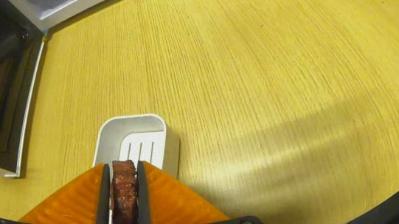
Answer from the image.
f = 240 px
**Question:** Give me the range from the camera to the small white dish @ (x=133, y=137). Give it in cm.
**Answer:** 25.7 centimetres

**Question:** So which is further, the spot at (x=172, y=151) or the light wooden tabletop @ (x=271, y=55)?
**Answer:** The light wooden tabletop @ (x=271, y=55)

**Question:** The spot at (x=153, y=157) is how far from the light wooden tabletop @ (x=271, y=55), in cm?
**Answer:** 17.9 centimetres

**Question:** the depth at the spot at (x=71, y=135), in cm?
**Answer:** 28.1 centimetres

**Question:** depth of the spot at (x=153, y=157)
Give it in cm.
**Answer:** 24.2 centimetres

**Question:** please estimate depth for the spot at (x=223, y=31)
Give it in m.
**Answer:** 0.293 metres

